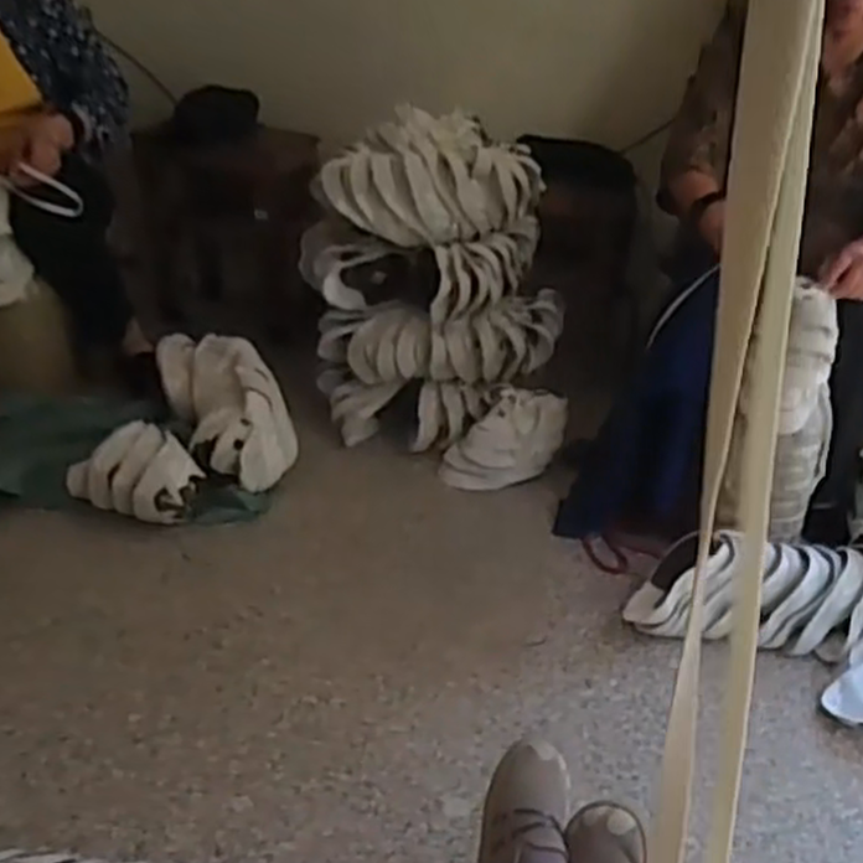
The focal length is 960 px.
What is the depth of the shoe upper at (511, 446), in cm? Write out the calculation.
Endpoints: (550, 392), (458, 489)
Actual size ≈ 25.5 cm
Size in the image = √((550 − 458)² + (489 − 392)²) = 134 px
Depth = focal length × actual size / size in the image = 960 × 25.5 / 134 = 182.7 cm
